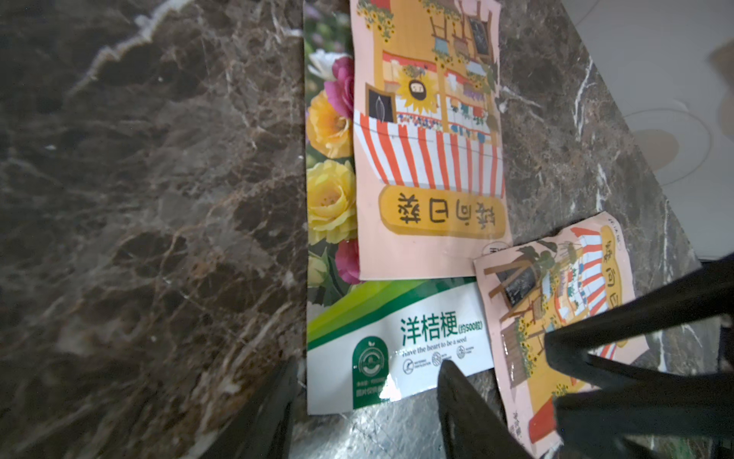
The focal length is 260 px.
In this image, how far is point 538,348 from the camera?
0.158 metres

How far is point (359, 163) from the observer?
121 mm

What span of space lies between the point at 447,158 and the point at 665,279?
0.941 feet

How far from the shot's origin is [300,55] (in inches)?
4.76

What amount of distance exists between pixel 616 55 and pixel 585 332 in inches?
13.70

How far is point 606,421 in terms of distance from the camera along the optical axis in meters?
0.078

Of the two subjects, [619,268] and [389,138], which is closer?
[389,138]

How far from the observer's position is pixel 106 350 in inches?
3.11

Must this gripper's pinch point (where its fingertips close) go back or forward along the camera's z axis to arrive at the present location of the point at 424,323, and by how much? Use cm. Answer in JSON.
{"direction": "forward", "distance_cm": 2.7}

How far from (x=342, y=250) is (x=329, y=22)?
108mm

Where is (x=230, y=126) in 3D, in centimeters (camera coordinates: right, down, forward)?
(-5.4, -3.9, 10.3)

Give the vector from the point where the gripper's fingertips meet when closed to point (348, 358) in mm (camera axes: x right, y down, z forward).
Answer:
(-7, 0, 12)

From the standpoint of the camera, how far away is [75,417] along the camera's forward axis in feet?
0.244

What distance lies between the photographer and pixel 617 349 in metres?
0.197

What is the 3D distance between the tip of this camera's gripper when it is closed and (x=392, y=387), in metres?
0.025

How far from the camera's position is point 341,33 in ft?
0.432

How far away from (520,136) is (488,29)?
0.250 feet

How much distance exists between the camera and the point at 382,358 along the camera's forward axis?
112mm

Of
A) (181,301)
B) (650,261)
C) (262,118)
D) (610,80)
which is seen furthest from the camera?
(610,80)

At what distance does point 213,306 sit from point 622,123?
1.244 ft

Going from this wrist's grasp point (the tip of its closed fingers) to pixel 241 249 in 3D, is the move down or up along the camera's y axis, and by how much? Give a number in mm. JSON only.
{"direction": "up", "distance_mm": 43}

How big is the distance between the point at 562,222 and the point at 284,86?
206 millimetres

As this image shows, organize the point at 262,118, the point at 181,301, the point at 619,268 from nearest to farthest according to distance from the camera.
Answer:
the point at 181,301
the point at 262,118
the point at 619,268

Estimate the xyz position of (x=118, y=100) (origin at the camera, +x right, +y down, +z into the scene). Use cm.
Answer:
(-8.6, -4.2, 8.9)

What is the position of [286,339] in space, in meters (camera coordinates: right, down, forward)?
(-0.031, 0.041, 0.101)

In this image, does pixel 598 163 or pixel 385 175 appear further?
pixel 598 163

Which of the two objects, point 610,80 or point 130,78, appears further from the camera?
point 610,80
